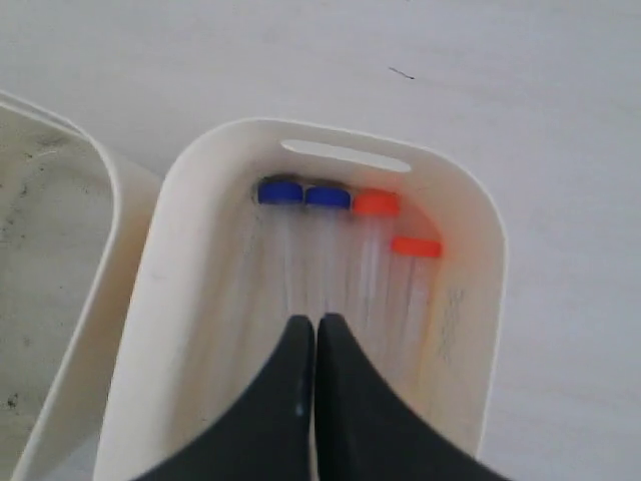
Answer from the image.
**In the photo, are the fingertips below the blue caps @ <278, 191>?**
Yes

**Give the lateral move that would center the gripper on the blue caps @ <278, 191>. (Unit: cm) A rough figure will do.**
Left 3cm

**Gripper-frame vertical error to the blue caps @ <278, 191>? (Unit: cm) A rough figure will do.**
Down 4cm

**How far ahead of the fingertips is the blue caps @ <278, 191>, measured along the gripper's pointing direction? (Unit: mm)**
251mm

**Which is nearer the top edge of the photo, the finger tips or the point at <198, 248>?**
The point at <198, 248>

